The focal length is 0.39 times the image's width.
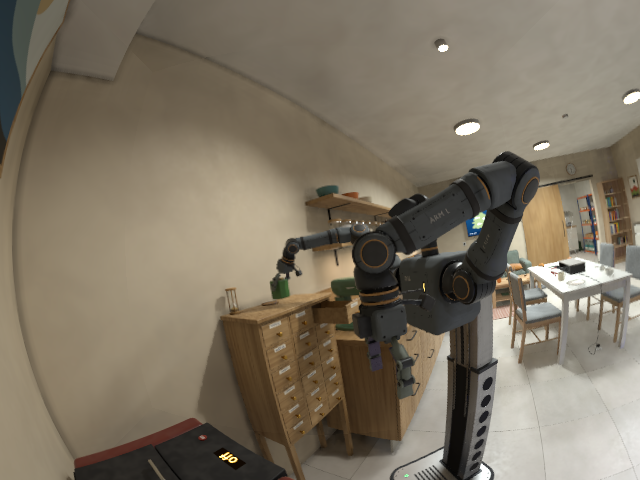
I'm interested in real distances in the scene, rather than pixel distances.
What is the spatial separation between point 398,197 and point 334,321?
11.067 feet

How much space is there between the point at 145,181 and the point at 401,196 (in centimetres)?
409.8

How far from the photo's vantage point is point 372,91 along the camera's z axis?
6.134 feet

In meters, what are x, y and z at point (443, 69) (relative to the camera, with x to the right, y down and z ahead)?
(1.023, -1.412, 1.535)

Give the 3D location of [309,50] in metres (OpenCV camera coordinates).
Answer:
(-0.069, -1.253, 1.307)

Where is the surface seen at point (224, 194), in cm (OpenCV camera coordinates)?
(-50.3, -24.0, 122.6)

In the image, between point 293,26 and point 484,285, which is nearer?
point 484,285

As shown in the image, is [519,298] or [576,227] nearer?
[519,298]

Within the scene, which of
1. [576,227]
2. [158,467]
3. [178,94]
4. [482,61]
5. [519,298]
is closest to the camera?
[158,467]

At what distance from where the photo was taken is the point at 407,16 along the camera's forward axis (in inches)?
39.87

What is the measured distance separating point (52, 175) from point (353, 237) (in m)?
1.33

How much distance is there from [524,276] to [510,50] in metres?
3.86

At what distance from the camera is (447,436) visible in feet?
2.66

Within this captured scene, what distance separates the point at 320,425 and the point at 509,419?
1427 millimetres

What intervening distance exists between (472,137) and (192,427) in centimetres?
414.4

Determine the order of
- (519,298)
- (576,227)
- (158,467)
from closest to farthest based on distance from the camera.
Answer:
(158,467)
(519,298)
(576,227)

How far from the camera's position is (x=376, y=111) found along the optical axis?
87.49 inches

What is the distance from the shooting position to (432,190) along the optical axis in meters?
5.70

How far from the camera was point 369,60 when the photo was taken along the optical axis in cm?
145.8

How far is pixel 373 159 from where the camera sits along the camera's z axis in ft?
10.94

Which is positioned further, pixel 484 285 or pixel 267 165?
pixel 267 165

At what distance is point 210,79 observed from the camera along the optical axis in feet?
3.94

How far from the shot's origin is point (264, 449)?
1007mm
